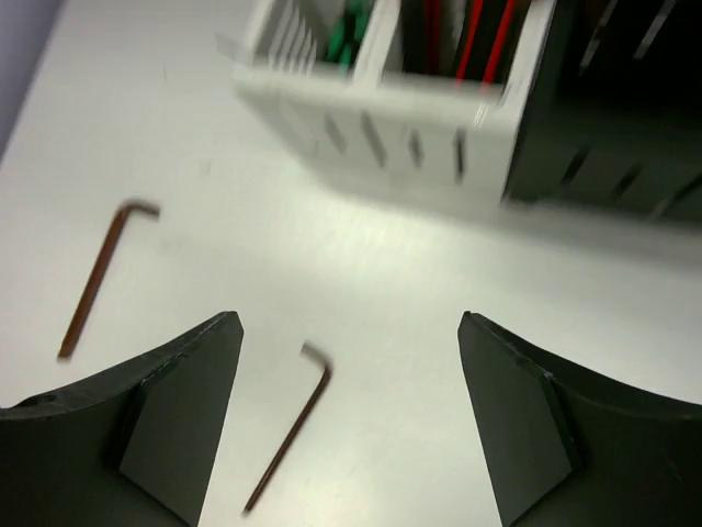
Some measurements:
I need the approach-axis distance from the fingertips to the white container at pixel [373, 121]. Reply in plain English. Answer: Projected onto the approach axis, the distance from the fingertips to the white container at pixel [373, 121] comes to 16.9 cm.
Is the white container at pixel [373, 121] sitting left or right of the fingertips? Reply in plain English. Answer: To line up with the white container at pixel [373, 121], the gripper must shift right.
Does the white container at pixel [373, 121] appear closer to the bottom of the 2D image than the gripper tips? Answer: No.
